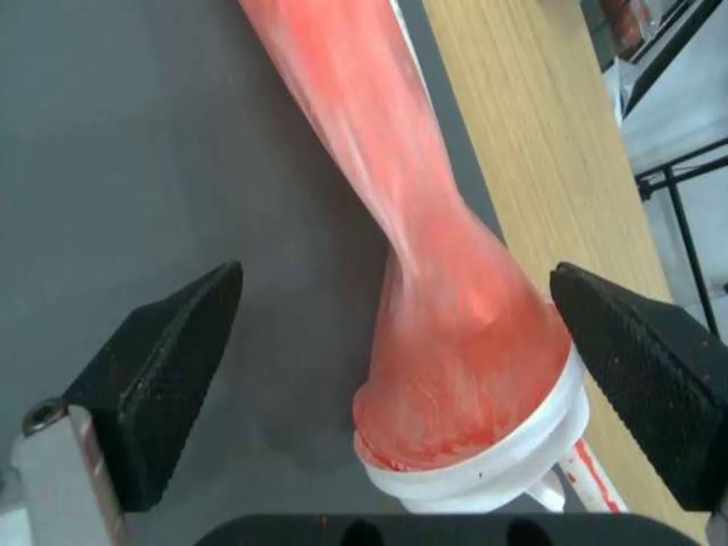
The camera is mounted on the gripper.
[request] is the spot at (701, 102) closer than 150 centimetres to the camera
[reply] no
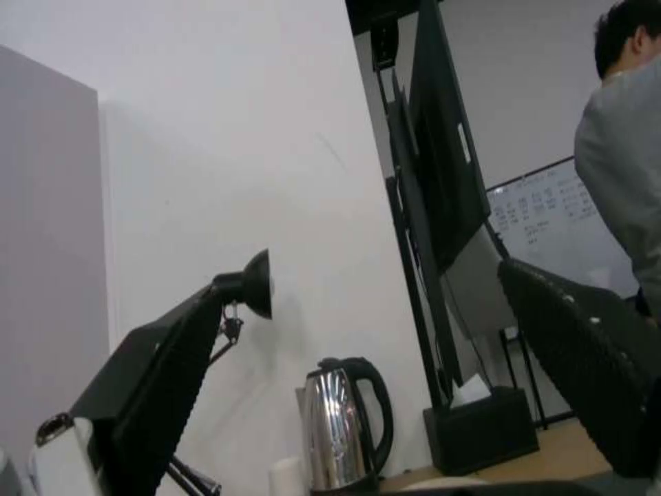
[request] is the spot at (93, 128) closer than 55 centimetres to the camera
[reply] no
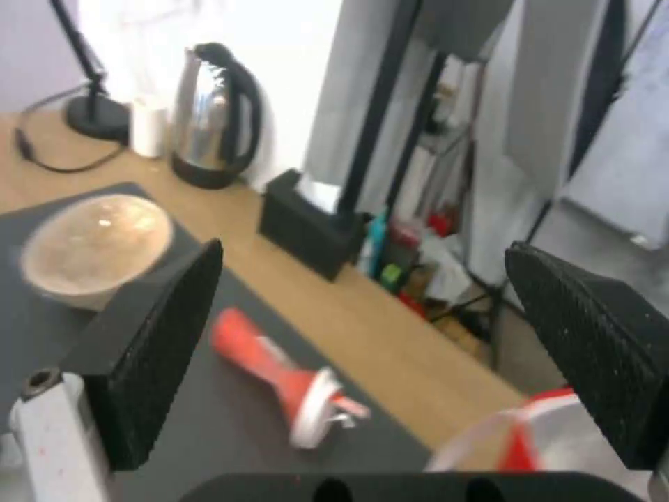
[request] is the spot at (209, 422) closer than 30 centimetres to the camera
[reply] no
